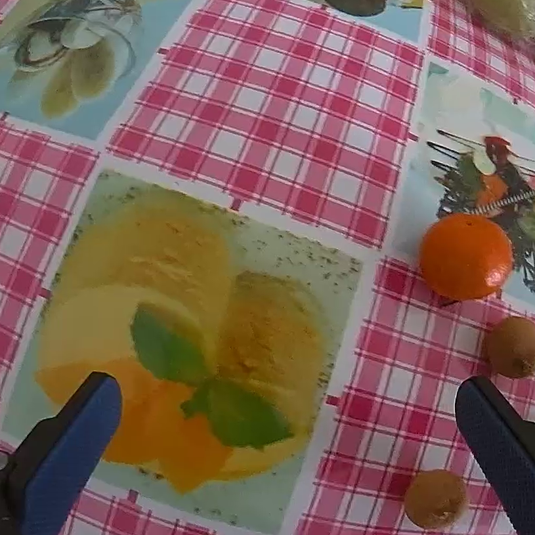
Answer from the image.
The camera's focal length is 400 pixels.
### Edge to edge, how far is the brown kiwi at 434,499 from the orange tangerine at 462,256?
Roughly 64 mm.

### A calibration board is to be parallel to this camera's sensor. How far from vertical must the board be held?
Roughly 75°.

